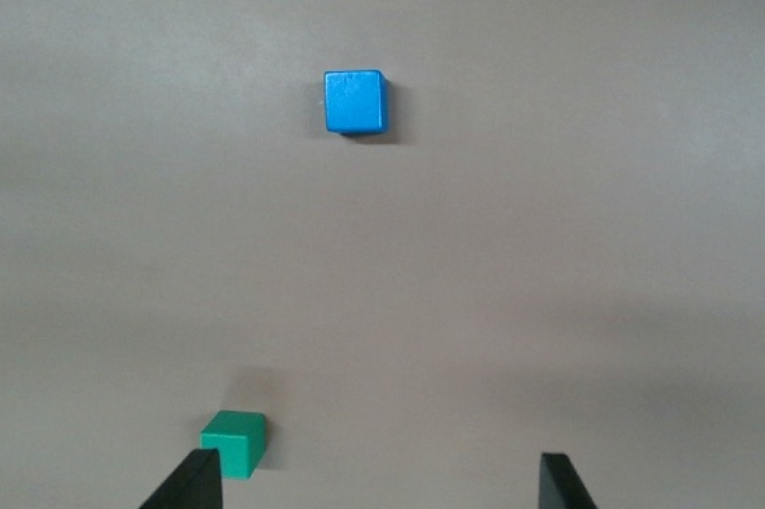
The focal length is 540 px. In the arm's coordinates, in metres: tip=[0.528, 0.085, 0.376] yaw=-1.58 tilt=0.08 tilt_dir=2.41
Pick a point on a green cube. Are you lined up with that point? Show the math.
Green cube: pixel (237, 434)
Going straight down, the gripper lands at: (426, 263)
Offset right in the picture ~ -0.192 m
Offset up in the picture ~ -0.169 m
Picture right, in the arm's axes = (cos(yaw), sin(yaw)) = (cos(-1.58), sin(-1.58)) = (-0.009, -1.000)
Picture up, in the arm's axes = (-sin(yaw), cos(yaw)) = (1.000, -0.009)
Move = offset right * picture right + offset up * picture up = -0.192 * (-0.009, -1.000) + (-0.169) * (1.000, -0.009) = (-0.167, 0.194) m
Goal = tip + move = (0.528, 0.085) + (-0.167, 0.194) = (0.361, 0.279) m
Length of the move = sqrt((-0.167)**2 + 0.194**2) = 0.256 m
Lined up (within 0.02 m)? 0.256 >= 0.02, so no
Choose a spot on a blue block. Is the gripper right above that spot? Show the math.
Blue block: pixel (354, 92)
Going straight down, the gripper lands at: (426, 263)
Offset right in the picture ~ -0.057 m
Offset up in the picture ~ 0.156 m
Picture right, in the arm's axes = (cos(yaw), sin(yaw)) = (cos(-1.58), sin(-1.58)) = (-0.009, -1.000)
Picture up, in the arm's axes = (-sin(yaw), cos(yaw)) = (1.000, -0.009)
Move = offset right * picture right + offset up * picture up = -0.057 * (-0.009, -1.000) + 0.156 * (1.000, -0.009) = (0.157, 0.056) m
Goal = tip + move = (0.528, 0.085) + (0.157, 0.056) = (0.685, 0.141) m
Length of the move = sqrt(0.157**2 + 0.056**2) = 0.167 m
Lined up (within 0.02 m)? 0.167 >= 0.02, so no
